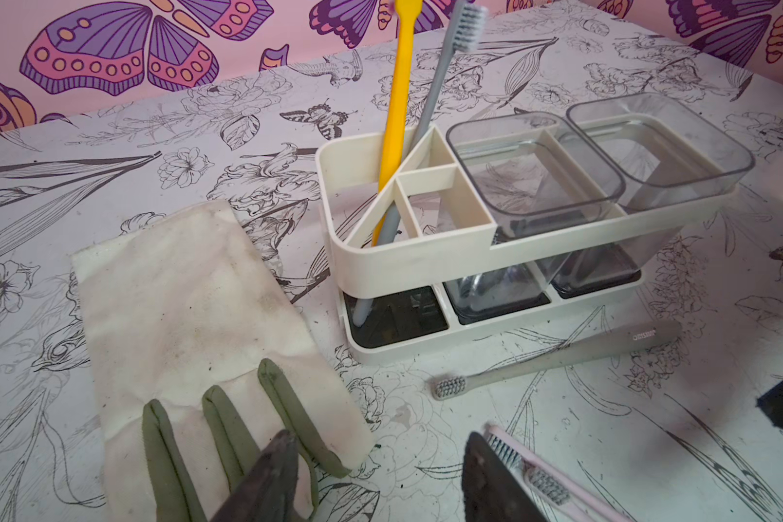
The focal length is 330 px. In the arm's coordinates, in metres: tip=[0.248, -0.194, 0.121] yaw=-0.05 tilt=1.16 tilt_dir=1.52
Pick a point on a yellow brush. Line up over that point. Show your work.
Yellow brush: pixel (414, 0)
Where the gripper would land: (380, 498)
Offset right in the picture ≈ 0.014 m
Offset up in the picture ≈ 0.158 m
Picture right, in the arm's axes = (cos(yaw), sin(yaw)) = (cos(-0.05), sin(-0.05)) = (0.999, -0.050)
Picture up, in the arm's axes = (-sin(yaw), cos(yaw)) = (0.050, 0.999)
Move = offset right · picture right + offset up · picture up = 0.014 · (0.999, -0.050) + 0.158 · (0.050, 0.999) = (0.022, 0.157) m
Target = tip + move = (0.248, -0.194) + (0.022, 0.157) = (0.270, -0.037) m
Distance to move = √(0.022² + 0.157²) = 0.159 m
Lined up already (within 0.02 m)? 0.159 ≥ 0.02, so no
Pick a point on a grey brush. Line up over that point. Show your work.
Grey brush: pixel (638, 337)
Where the gripper would land: (380, 498)
Offset right in the picture ≈ 0.177 m
Offset up in the picture ≈ 0.085 m
Picture right, in the arm's axes = (cos(yaw), sin(yaw)) = (cos(-0.05), sin(-0.05)) = (0.999, -0.050)
Picture up, in the arm's axes = (-sin(yaw), cos(yaw)) = (0.050, 0.999)
Move = offset right · picture right + offset up · picture up = 0.177 · (0.999, -0.050) + 0.085 · (0.050, 0.999) = (0.181, 0.076) m
Target = tip + move = (0.248, -0.194) + (0.181, 0.076) = (0.429, -0.118) m
Distance to move = √(0.181² + 0.076²) = 0.196 m
Lined up already (within 0.02 m)? 0.196 ≥ 0.02, so no
